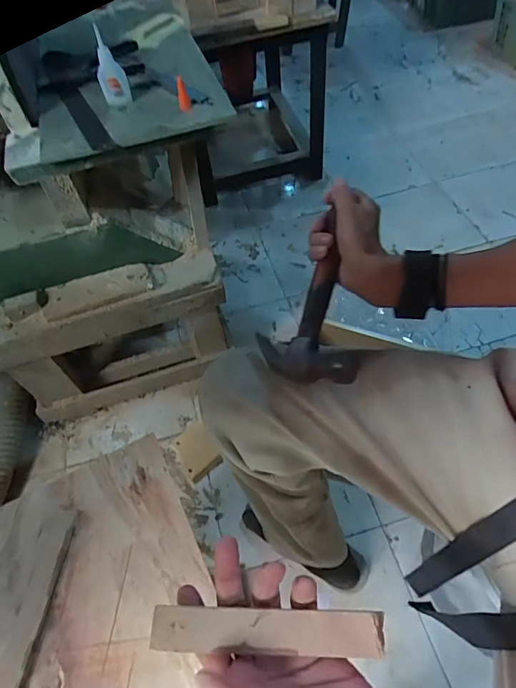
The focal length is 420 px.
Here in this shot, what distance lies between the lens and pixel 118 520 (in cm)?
43.9

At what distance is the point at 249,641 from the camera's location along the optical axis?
0.844 ft

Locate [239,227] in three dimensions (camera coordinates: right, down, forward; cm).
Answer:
(-6.1, -37.3, 135.6)

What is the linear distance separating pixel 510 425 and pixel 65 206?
652 mm

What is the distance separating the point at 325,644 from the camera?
25.5 centimetres

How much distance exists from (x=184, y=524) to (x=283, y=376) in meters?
0.18

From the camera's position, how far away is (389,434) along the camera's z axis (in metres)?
0.40

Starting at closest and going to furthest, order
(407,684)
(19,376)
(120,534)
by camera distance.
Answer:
1. (120,534)
2. (407,684)
3. (19,376)

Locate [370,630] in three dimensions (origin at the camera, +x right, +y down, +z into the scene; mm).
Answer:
(68, 174, 256)

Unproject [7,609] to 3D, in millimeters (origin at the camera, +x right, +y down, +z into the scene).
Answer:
(-238, 252, 401)

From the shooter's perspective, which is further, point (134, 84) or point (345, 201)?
point (134, 84)

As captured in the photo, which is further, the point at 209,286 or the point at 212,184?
the point at 212,184

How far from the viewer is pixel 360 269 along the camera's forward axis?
40.0 centimetres

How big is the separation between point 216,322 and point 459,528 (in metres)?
0.58

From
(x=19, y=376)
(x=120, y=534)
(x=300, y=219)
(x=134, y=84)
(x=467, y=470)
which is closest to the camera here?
(x=467, y=470)

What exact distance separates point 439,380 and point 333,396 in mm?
101

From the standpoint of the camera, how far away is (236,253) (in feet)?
4.13

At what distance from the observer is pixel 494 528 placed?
35.2cm

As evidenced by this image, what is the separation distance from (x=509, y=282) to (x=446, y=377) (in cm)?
10.1

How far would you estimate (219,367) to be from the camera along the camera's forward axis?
47.2 cm

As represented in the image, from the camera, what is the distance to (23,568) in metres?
0.42

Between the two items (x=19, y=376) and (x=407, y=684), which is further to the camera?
(x=19, y=376)

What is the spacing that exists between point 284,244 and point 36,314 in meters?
0.76
